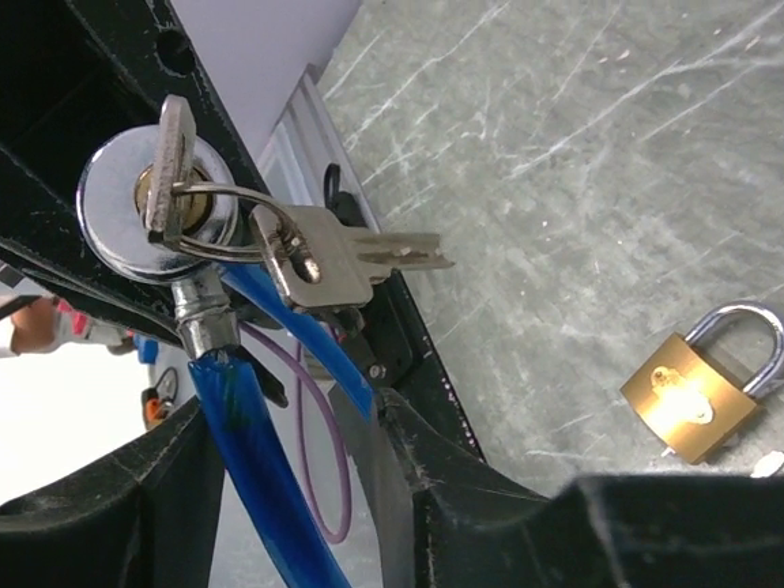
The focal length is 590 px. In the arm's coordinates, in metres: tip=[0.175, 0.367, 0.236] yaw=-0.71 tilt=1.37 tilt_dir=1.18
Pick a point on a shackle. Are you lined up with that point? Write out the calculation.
Shackle: pixel (724, 313)
Going straight down, the gripper lands at: (719, 449)
Error right in the picture ~ 0.013 m
Error up in the picture ~ 0.059 m
Picture right, in the arm's axes = (cos(yaw), sin(yaw)) = (cos(-0.71), sin(-0.71)) = (0.758, -0.652)
Picture up, in the arm's axes = (-sin(yaw), cos(yaw)) = (0.652, 0.758)
Move = error right * picture right + error up * picture up = 0.013 * (0.758, -0.652) + 0.059 * (0.652, 0.758) = (0.048, 0.036) m
Target = tip + move = (0.175, 0.367) + (0.048, 0.036) = (0.223, 0.403) m
Length of the move = sqrt(0.048**2 + 0.036**2) = 0.060 m
Lined up (within 0.02 m)? 0.060 >= 0.02, so no
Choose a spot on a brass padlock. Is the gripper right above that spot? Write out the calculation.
Brass padlock: pixel (693, 407)
Going straight down, the gripper lands at: (719, 449)
Error right in the picture ~ -0.005 m
Error up in the picture ~ 0.018 m
Picture right, in the arm's axes = (cos(yaw), sin(yaw)) = (cos(-0.71), sin(-0.71)) = (0.758, -0.652)
Picture up, in the arm's axes = (-sin(yaw), cos(yaw)) = (0.652, 0.758)
Move = error right * picture right + error up * picture up = -0.005 * (0.758, -0.652) + 0.018 * (0.652, 0.758) = (0.008, 0.017) m
Target = tip + move = (0.175, 0.367) + (0.008, 0.017) = (0.183, 0.384) m
Length of the move = sqrt(0.008**2 + 0.017**2) = 0.019 m
Lined up (within 0.02 m)? 0.019 < 0.02, so yes
